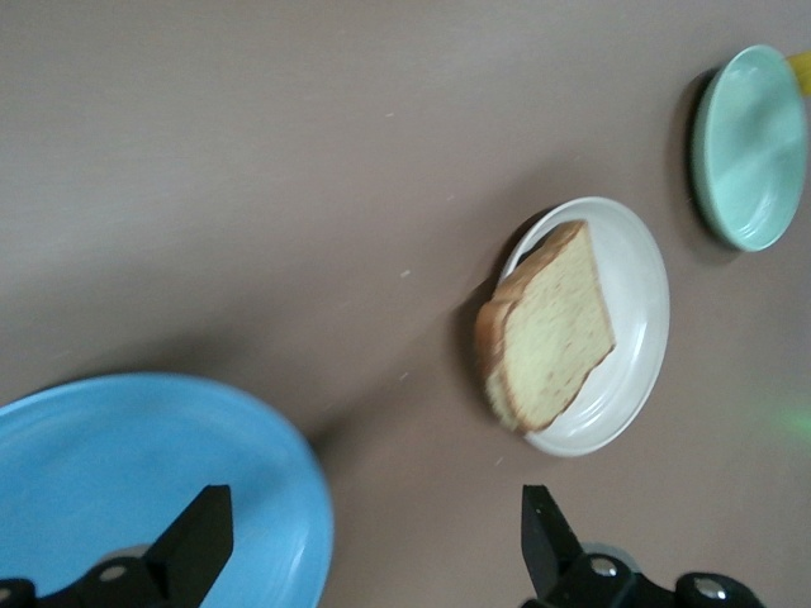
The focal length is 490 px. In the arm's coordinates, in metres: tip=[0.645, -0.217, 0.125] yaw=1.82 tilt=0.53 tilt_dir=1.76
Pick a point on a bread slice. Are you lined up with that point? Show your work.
Bread slice: at (545, 332)
Where the gripper would land: (271, 396)
Error right in the picture ≈ 0.174 m
Error up in the picture ≈ 0.024 m
Picture right, in the arm's axes = (cos(yaw), sin(yaw)) = (cos(1.82), sin(1.82)) = (-0.247, 0.969)
Picture up, in the arm's axes = (-sin(yaw), cos(yaw)) = (-0.969, -0.247)
Move = error right × picture right + error up × picture up = 0.174 × (-0.247, 0.969) + 0.024 × (-0.969, -0.247) = (-0.066, 0.163) m
New position = tip + move = (0.645, -0.217) + (-0.066, 0.163) = (0.579, -0.054) m
Length of the move = √((-0.066)² + 0.163²) = 0.176 m
Lined up (within 0.02 m)? 0.176 ≥ 0.02, so no
